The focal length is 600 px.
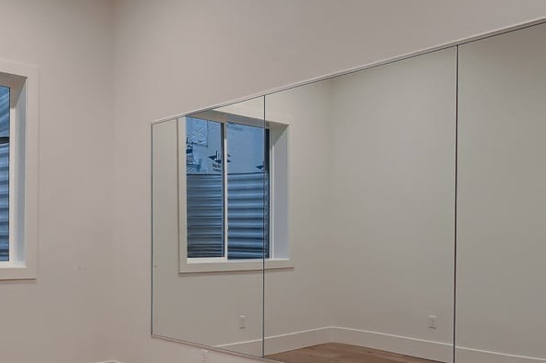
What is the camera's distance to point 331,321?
3060 millimetres

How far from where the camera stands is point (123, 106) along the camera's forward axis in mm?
4509

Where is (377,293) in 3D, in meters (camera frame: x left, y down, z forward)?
(-0.48, 0.53, 2.89)

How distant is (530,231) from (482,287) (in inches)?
11.3

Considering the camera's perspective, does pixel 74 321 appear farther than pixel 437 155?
Yes

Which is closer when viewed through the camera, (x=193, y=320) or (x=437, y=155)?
(x=437, y=155)

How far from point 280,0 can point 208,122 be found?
83 cm

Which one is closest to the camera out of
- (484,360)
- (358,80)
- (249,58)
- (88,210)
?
(484,360)

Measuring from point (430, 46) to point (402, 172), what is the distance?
0.55 metres

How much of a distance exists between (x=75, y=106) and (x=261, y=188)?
70.3 inches

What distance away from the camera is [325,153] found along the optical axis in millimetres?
3169

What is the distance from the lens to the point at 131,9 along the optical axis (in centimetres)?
450

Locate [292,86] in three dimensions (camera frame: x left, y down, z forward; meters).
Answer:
(-0.09, -0.50, 3.33)

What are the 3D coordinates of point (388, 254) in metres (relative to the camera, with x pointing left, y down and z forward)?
(-0.52, 0.34, 2.86)

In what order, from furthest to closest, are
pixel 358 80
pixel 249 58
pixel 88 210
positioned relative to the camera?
pixel 88 210, pixel 249 58, pixel 358 80

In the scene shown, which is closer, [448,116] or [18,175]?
[448,116]

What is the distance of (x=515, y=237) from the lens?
247 centimetres

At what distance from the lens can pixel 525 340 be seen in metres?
2.41

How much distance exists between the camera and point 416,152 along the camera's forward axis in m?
2.80

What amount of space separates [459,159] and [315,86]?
894 mm

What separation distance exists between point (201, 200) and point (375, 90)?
1359 millimetres

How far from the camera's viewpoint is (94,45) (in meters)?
4.54

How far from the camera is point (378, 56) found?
2994mm
